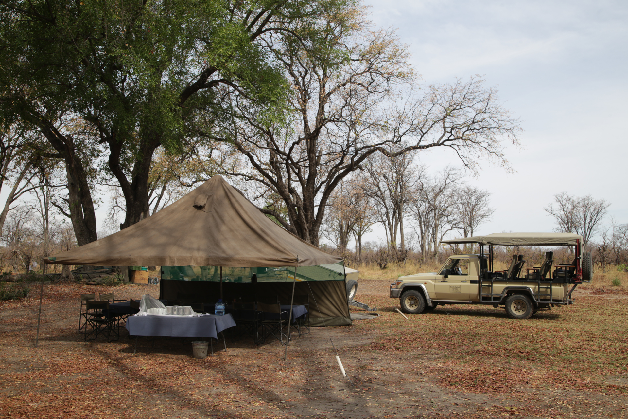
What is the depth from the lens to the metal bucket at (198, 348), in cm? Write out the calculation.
Edge pixels: (199, 340), (199, 358)
Real span across the line of sight ≈ 31.1 cm
Span in pixels = 358 − 340 = 18 px
Focal length ≈ 460 px
Depth = focal length × real span / span in pixels = 460 × 31.1 / 18 = 794.8 cm
